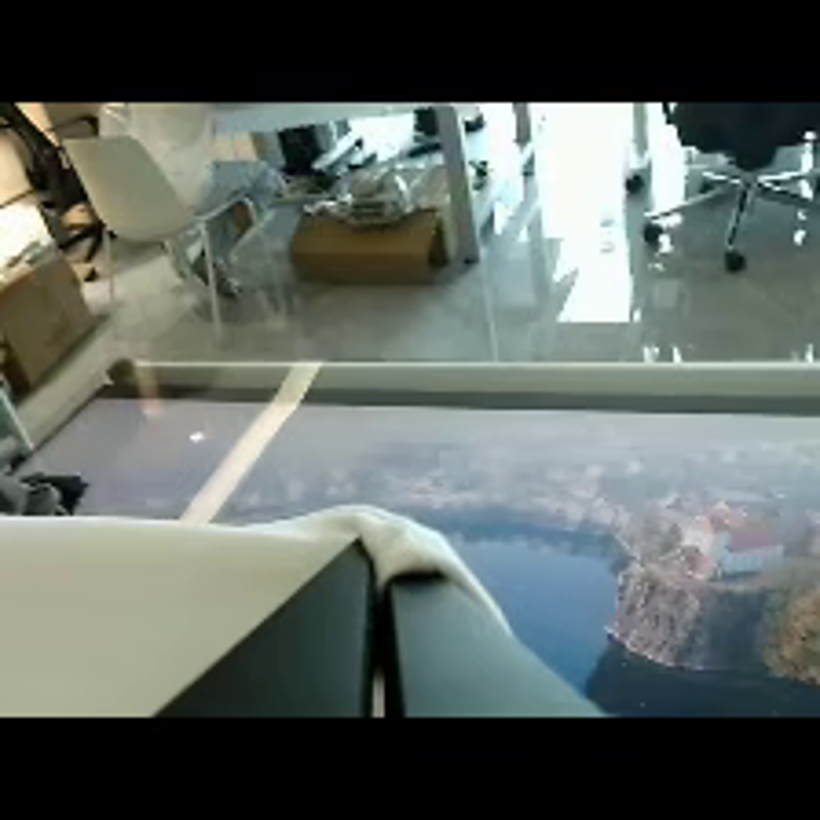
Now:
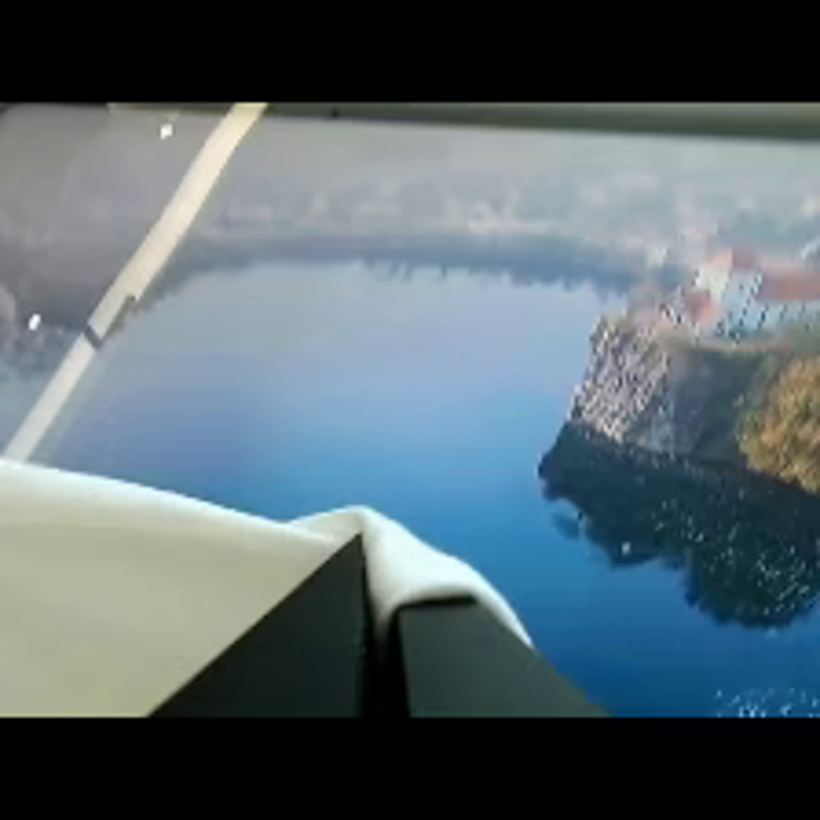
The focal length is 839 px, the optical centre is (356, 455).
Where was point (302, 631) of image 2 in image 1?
on the gripper
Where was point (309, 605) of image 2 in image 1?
on the gripper
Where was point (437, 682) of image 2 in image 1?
on the gripper
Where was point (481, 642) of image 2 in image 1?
on the gripper
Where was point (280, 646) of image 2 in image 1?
on the gripper
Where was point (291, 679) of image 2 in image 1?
on the gripper
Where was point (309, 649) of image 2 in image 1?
on the gripper
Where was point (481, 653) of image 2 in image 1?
on the gripper
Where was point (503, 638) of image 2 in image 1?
on the gripper
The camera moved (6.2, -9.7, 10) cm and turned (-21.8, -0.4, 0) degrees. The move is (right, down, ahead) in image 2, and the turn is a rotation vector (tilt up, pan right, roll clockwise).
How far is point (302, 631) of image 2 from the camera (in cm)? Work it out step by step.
In image 1: it moves with the camera, so can't triangulate
Depth ≈ 11.9 cm
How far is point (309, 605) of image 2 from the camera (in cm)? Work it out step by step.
In image 1: it moves with the camera, so can't triangulate
Depth ≈ 12.9 cm
